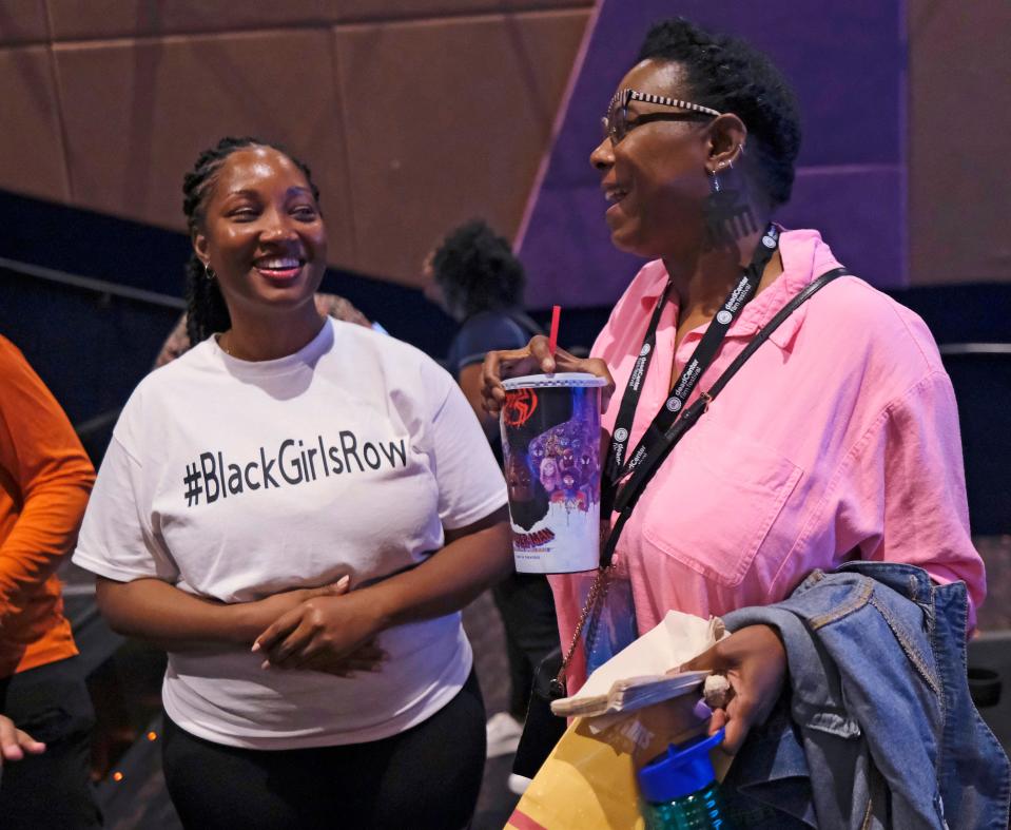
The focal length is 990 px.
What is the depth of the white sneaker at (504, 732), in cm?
310.9
